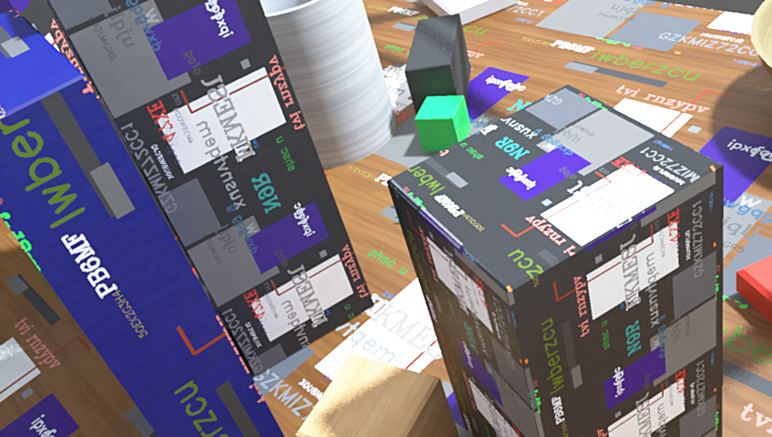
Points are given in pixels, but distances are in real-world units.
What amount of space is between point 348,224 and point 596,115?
0.223 metres

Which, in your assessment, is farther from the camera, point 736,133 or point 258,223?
point 736,133

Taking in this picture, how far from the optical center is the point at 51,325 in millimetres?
444

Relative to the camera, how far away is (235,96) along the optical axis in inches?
11.94

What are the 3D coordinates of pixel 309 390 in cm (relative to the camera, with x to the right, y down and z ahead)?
(-3.5, 7.8, 35.7)

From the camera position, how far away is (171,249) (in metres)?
0.262

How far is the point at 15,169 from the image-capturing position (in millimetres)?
224

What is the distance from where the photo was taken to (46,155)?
0.745 ft

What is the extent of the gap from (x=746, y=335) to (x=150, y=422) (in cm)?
23.5

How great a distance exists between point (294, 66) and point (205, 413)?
22.2 centimetres

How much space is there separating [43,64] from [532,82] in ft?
1.118

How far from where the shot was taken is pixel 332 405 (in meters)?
0.294

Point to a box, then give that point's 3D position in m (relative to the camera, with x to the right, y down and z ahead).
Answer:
(573,273), at (0.048, 0.014, 0.203)

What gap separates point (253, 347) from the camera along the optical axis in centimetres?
36.3

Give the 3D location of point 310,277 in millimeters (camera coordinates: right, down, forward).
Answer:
(-34, 27, 361)

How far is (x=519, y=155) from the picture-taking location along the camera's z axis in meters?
0.236

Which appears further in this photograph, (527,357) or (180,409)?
(180,409)

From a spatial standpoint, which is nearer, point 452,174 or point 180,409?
point 452,174
